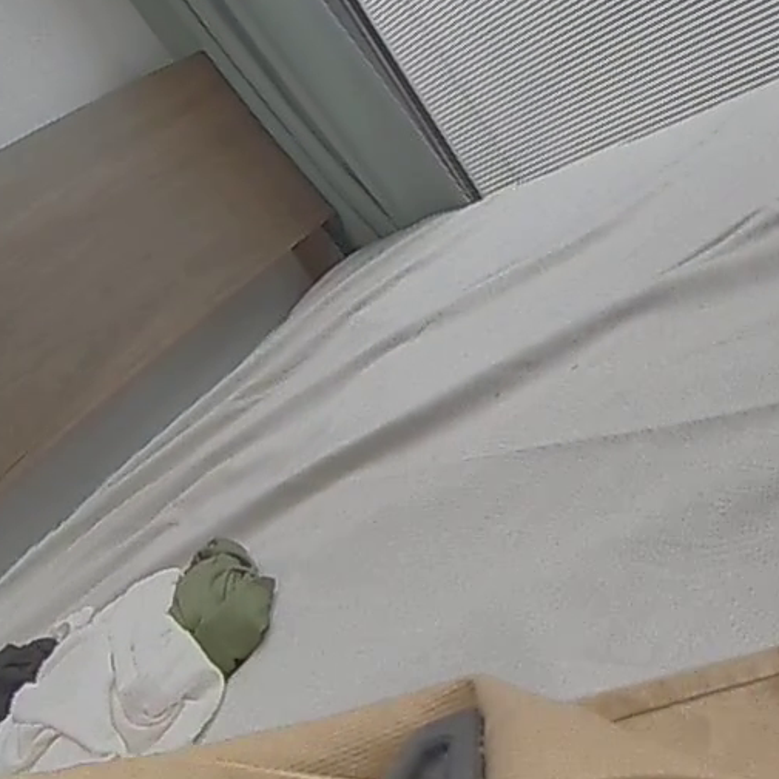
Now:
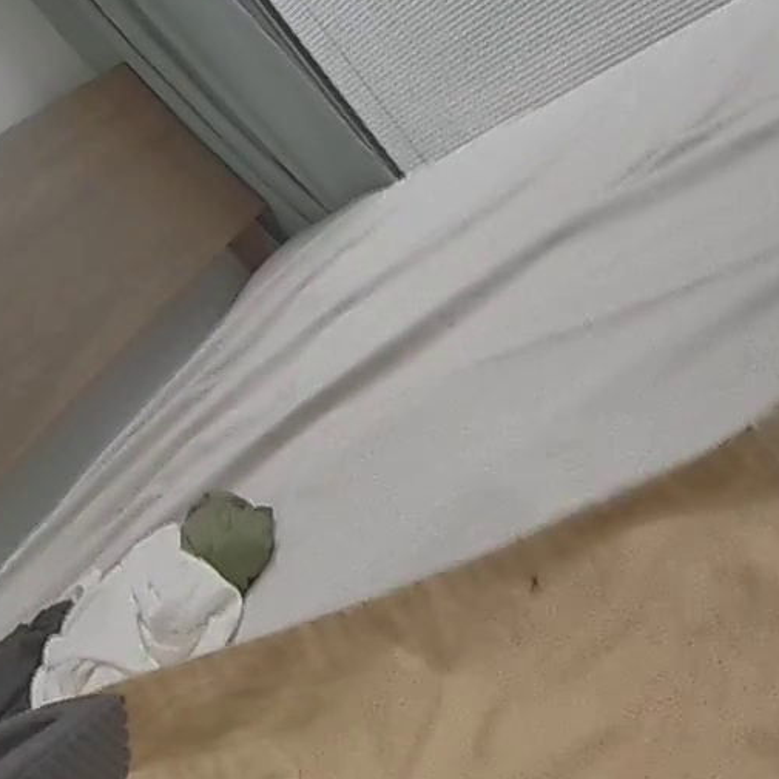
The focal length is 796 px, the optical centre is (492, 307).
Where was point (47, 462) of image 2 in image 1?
[76, 459]
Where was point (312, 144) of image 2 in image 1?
[387, 155]
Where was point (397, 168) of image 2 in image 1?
[473, 190]
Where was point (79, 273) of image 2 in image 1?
[133, 268]
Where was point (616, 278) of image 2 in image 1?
[688, 377]
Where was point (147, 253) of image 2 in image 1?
[206, 254]
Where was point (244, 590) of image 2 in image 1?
[227, 674]
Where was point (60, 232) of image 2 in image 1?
[119, 223]
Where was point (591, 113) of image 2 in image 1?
[683, 162]
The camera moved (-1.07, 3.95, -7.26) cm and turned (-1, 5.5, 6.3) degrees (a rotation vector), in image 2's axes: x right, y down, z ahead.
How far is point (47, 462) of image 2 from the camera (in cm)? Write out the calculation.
Same point in image 1: (76, 459)
Lens distortion: too large to triangulate
Depth by eye ≈ 104.2 cm
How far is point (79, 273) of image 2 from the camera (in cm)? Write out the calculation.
Same point in image 1: (133, 268)
Lens distortion: too large to triangulate
Depth by eye ≈ 116.4 cm
